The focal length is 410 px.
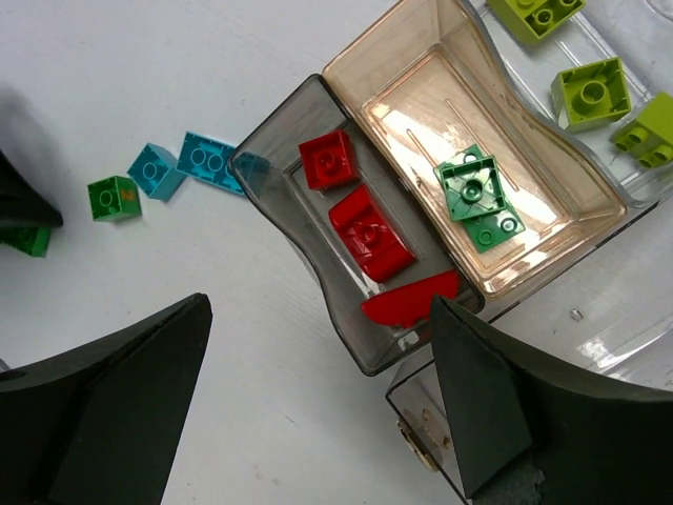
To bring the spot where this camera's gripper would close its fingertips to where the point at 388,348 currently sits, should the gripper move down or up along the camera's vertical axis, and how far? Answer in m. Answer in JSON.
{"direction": "down", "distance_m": 0.039}

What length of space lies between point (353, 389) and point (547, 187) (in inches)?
7.53

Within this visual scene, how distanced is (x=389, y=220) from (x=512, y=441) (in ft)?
0.715

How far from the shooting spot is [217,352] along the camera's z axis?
336 mm

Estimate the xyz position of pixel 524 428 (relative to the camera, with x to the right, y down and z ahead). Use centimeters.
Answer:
(3.5, 3.2, 7.6)

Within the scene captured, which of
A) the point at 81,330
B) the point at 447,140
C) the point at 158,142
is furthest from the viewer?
the point at 81,330

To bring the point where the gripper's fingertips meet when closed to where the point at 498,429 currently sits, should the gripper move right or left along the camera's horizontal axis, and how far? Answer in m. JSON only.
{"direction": "right", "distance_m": 0.041}

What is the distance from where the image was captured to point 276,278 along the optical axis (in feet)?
1.046

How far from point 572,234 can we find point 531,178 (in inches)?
1.71

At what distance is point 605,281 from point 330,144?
196 mm

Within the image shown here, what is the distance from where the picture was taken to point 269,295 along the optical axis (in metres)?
0.321

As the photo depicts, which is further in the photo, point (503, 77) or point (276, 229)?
point (276, 229)

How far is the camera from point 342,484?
307 mm

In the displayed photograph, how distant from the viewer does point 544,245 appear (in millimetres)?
262

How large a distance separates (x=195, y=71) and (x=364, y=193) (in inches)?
7.33

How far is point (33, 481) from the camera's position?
0.218ft

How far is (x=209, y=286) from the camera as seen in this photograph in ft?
1.105

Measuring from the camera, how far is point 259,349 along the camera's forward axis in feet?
1.065

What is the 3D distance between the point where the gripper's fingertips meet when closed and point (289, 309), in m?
0.171

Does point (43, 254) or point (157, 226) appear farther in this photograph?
point (43, 254)

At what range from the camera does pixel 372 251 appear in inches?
10.72

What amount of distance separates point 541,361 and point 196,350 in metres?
0.103

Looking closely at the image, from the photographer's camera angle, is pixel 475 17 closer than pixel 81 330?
Yes

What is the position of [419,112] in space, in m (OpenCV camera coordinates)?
(0.057, -0.101, 0.283)

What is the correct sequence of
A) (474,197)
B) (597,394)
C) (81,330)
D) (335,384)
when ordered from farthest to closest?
(81,330)
(335,384)
(474,197)
(597,394)

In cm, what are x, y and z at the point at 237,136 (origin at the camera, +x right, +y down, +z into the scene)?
(-7.9, -9.7, 32.6)

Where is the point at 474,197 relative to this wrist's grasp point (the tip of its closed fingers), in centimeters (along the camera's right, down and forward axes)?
(8.7, -5.2, 9.1)
